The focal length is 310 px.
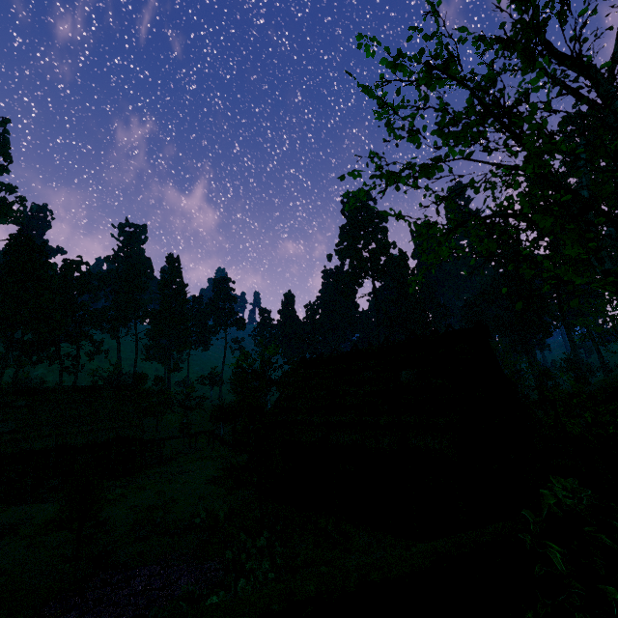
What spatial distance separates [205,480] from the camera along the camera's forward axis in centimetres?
2231

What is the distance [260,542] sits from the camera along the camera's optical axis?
1263cm

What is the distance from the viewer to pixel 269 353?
161ft

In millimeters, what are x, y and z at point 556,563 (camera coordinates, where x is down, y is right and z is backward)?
(1190, 1159, -1445)

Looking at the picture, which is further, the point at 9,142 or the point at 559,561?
the point at 9,142

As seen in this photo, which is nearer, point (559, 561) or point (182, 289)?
point (559, 561)

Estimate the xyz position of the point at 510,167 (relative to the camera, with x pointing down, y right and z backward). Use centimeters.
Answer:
(-331, 471, -723)

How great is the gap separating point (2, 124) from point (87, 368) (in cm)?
5462

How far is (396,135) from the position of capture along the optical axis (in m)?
7.81

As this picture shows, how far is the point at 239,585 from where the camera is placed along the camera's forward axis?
9.74 meters

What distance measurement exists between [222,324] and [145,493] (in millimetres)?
56605

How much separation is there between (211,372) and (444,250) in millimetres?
63980

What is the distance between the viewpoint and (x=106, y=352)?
5731cm

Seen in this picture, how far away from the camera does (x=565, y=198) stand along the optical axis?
6043 mm

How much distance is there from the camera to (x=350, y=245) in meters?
78.0

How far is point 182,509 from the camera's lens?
18.2 m

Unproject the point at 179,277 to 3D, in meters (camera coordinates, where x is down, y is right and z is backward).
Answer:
(-7.11, -29.42, -70.00)

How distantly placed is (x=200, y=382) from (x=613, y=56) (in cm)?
6830

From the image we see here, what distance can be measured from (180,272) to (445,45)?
6945 centimetres

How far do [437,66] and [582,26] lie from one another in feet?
10.1
